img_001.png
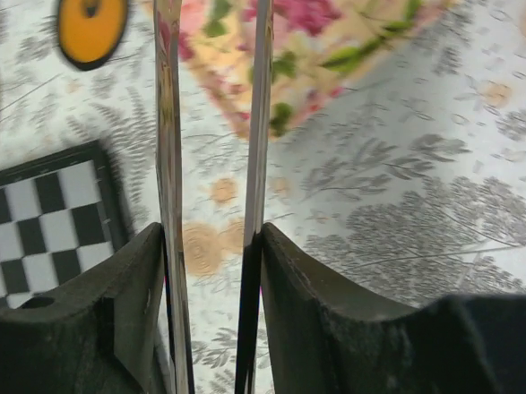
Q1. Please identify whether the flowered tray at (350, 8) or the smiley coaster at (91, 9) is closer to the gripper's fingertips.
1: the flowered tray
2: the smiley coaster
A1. 1

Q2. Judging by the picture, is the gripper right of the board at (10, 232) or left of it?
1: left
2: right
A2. 2

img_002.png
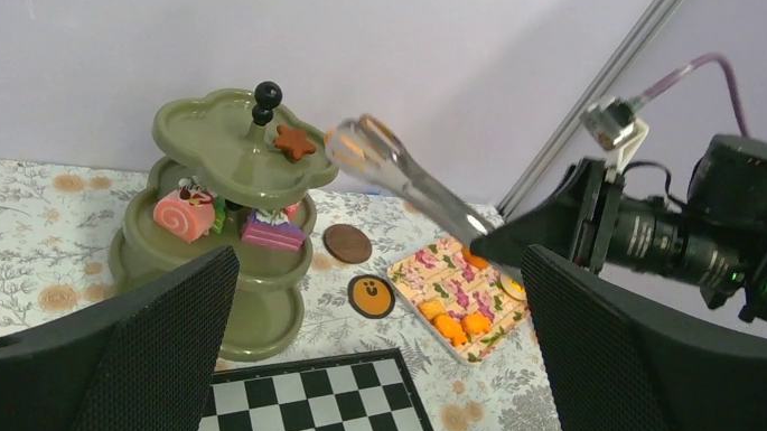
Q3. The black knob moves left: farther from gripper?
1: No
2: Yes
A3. 2

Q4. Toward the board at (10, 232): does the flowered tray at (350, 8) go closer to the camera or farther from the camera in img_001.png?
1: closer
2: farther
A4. 2

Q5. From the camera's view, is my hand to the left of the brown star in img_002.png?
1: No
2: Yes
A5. 1

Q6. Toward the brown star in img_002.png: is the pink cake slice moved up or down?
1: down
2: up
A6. 2

